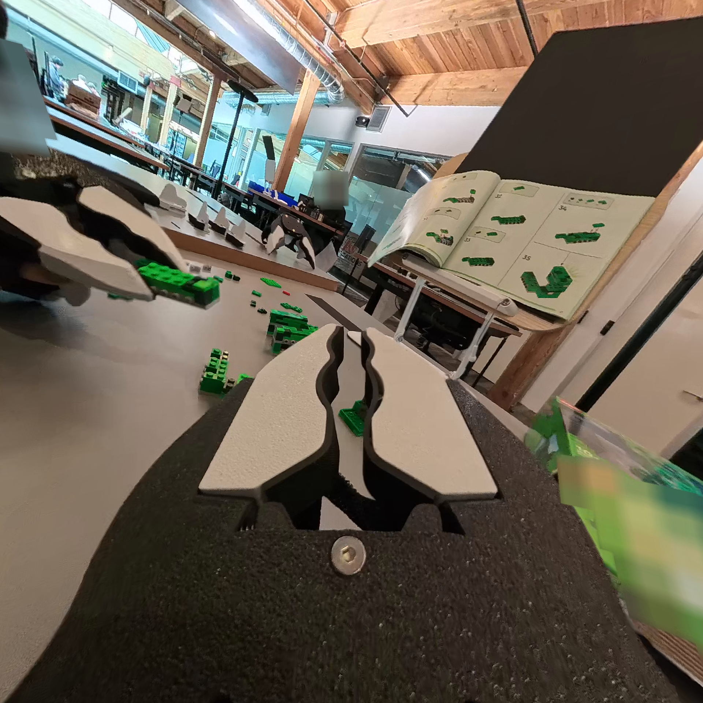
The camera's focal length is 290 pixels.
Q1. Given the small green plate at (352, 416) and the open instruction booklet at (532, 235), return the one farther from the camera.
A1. the open instruction booklet

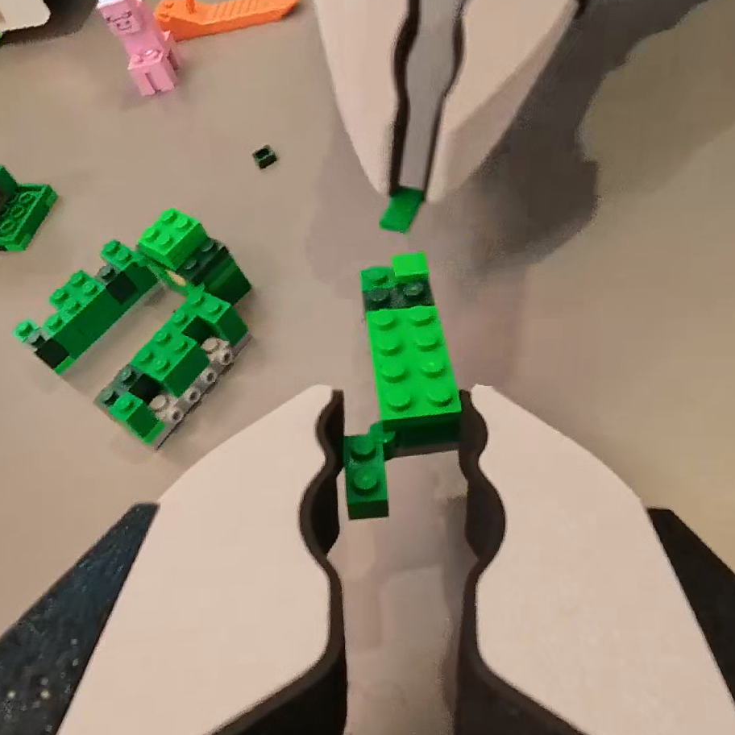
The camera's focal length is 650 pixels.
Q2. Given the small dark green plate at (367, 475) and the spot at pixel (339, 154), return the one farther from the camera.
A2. the spot at pixel (339, 154)

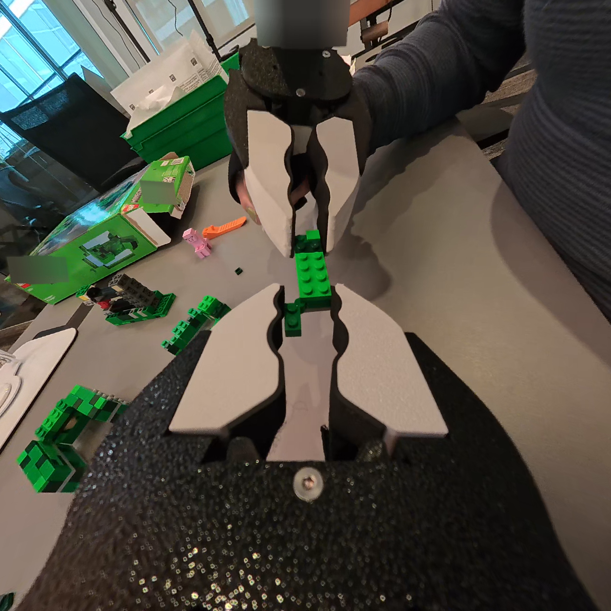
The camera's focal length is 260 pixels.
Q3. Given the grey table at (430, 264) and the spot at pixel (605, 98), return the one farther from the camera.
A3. the grey table at (430, 264)

